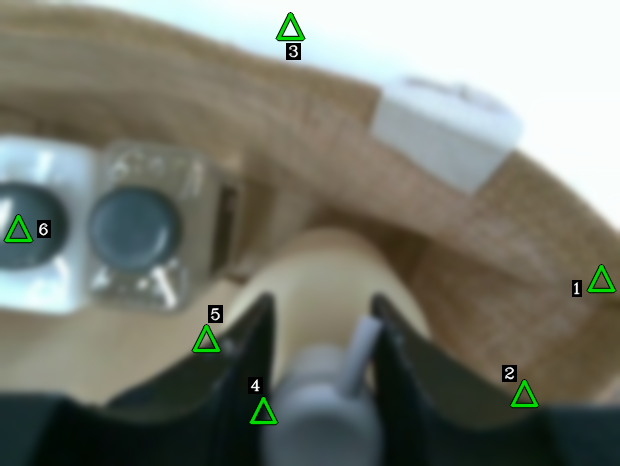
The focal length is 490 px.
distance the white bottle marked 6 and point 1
21.1 cm
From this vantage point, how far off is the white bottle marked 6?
19.8 cm
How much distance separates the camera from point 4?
11.5 cm
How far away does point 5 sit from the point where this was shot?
32.5 cm
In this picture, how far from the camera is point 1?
13.8 cm
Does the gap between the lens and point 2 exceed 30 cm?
no
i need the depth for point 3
37.0 cm
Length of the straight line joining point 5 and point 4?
21.9 cm
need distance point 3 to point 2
31.2 cm
